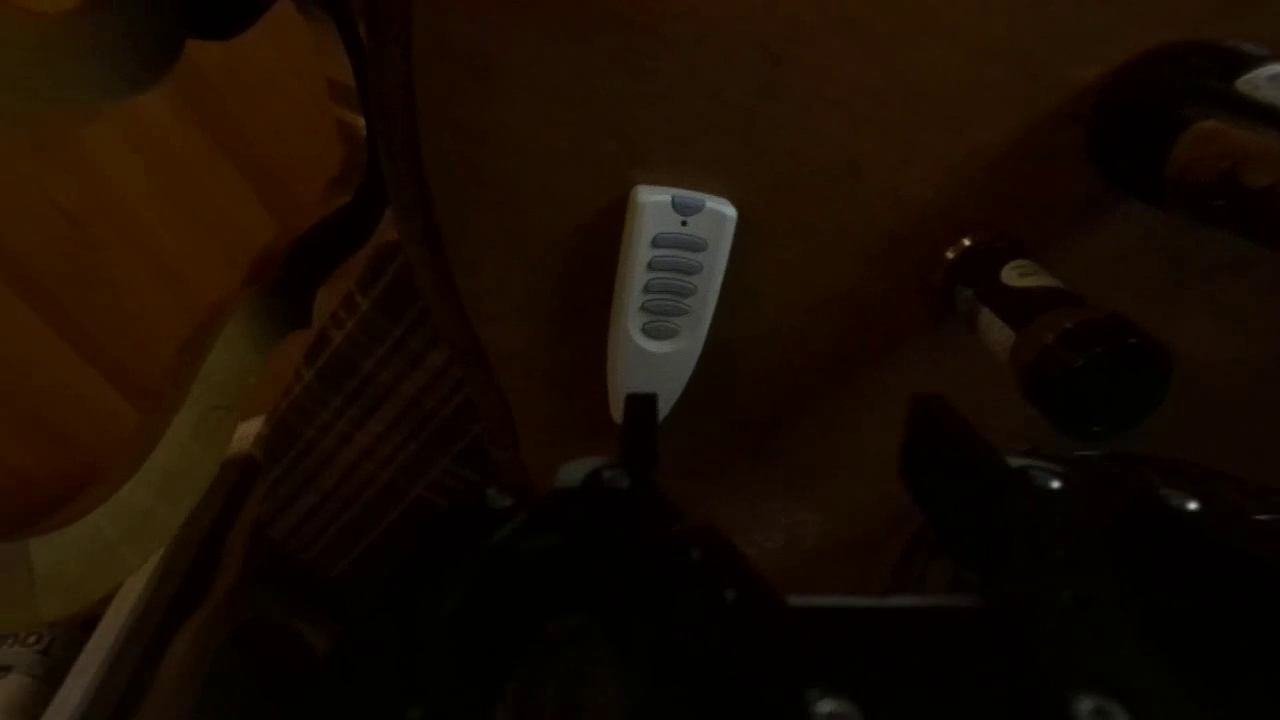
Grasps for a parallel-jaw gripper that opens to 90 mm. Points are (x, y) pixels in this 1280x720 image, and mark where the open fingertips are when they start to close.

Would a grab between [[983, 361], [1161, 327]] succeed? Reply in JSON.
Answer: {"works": true}

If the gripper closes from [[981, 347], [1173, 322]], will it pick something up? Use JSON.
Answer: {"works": true}

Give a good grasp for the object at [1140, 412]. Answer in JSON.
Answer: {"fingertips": [[1003, 414], [1144, 293]]}

